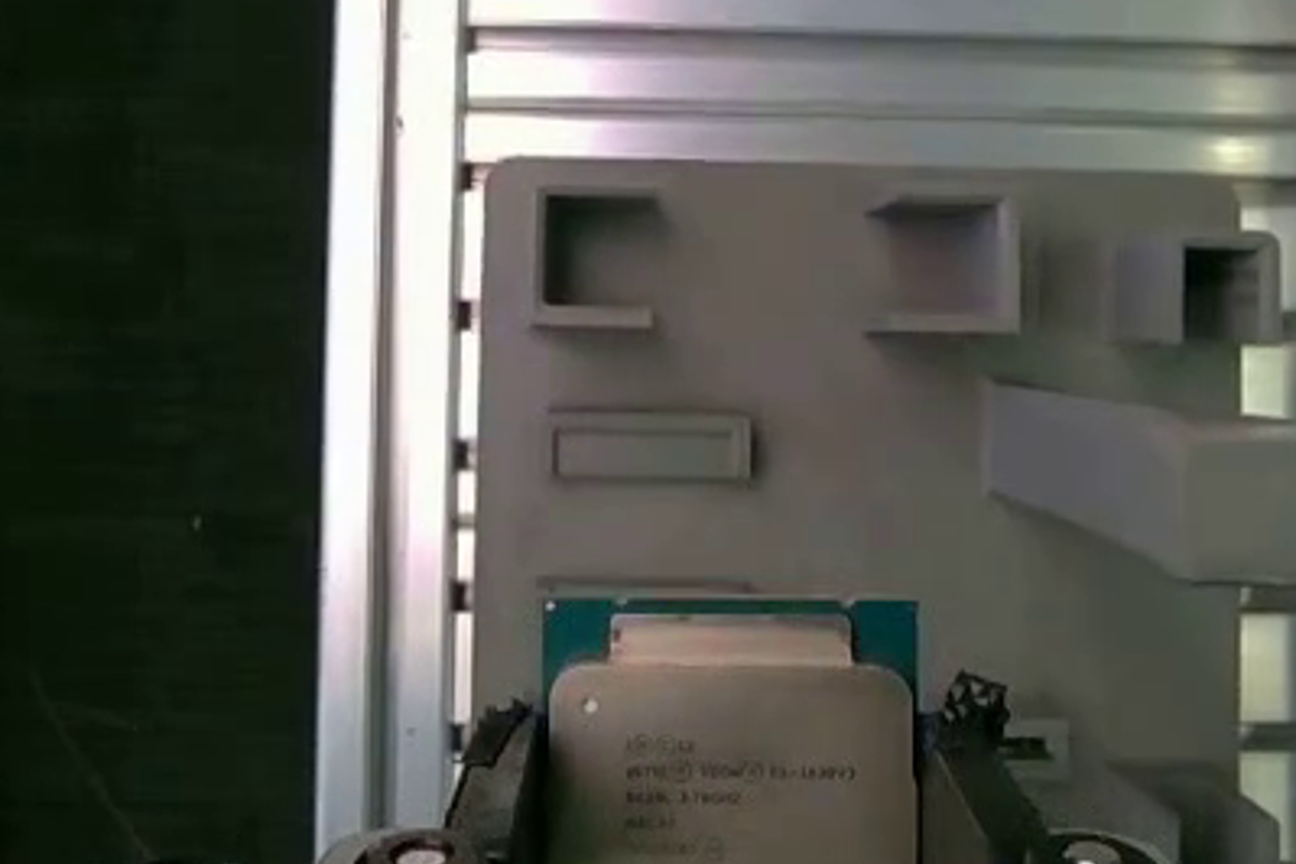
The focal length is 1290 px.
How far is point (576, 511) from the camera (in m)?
0.36
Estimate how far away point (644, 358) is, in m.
0.36
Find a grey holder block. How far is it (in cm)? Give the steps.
Location: (1206, 495)
Endpoints: (1141, 554), (1159, 409)
Size in the image = √((1159 − 1141)² + (554 − 409)²) = 146 px
Real size ≈ 2.8 cm
Distance = focal length × real size ÷ size in the image = 1290 × 2.8 ÷ 146 = 24.7 cm
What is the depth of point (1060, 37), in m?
0.38
